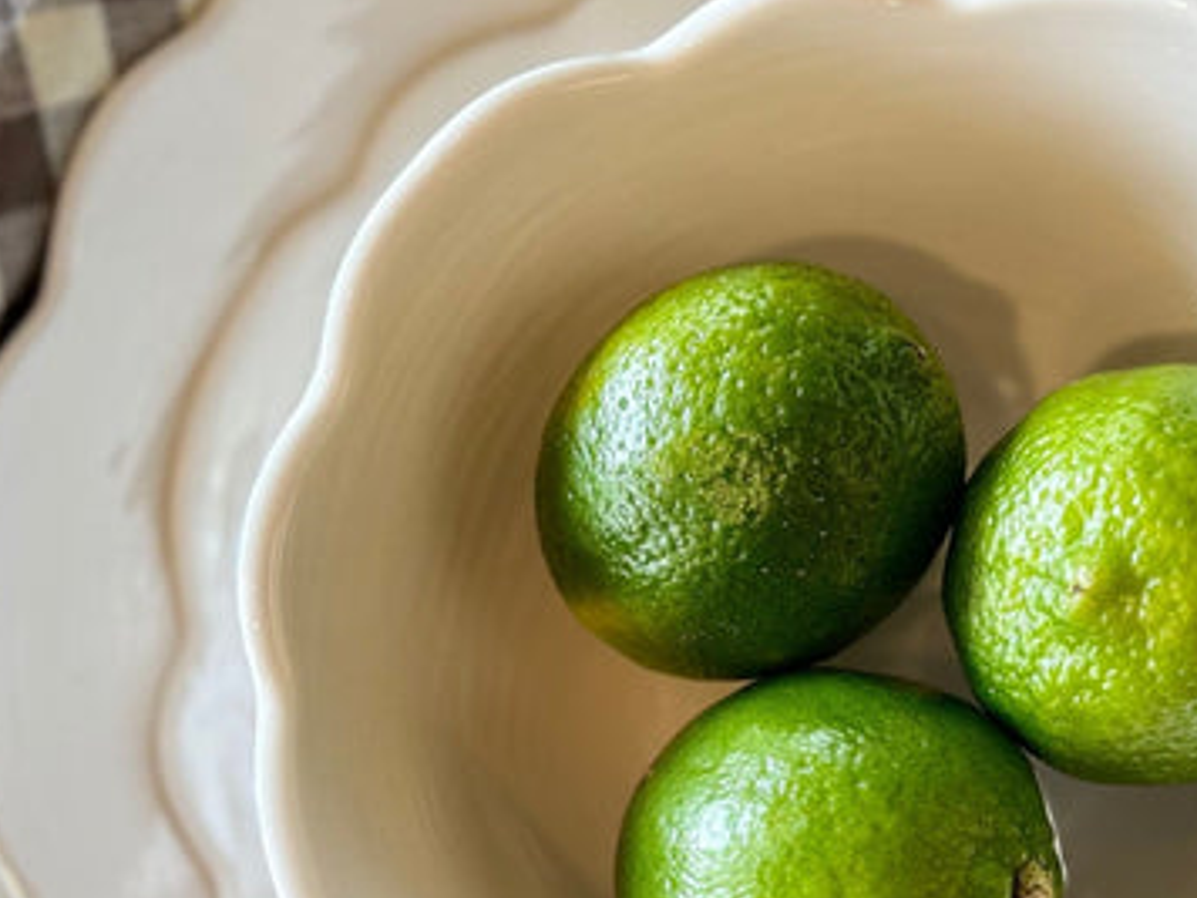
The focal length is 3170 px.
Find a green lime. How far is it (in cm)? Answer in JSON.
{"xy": [838, 876], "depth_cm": 38.0}
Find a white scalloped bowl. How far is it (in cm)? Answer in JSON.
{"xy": [1020, 294], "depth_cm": 43.4}
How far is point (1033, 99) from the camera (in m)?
0.409
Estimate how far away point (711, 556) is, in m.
0.391
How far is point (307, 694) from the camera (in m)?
0.392
